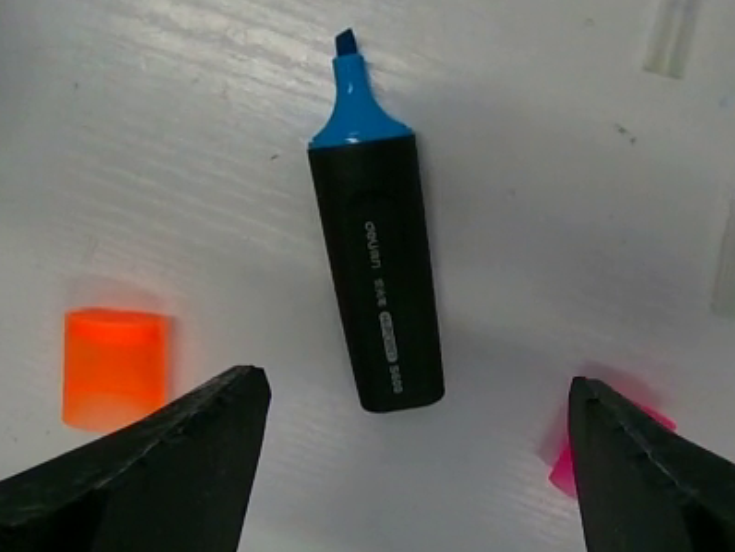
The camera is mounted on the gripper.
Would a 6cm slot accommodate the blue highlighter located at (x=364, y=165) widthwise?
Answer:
yes
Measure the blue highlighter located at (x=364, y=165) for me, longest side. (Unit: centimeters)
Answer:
9.8cm
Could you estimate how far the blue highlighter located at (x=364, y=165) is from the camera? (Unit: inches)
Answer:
7.1in
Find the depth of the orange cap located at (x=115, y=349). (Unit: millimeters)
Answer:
192mm
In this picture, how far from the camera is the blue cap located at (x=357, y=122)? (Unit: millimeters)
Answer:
179mm
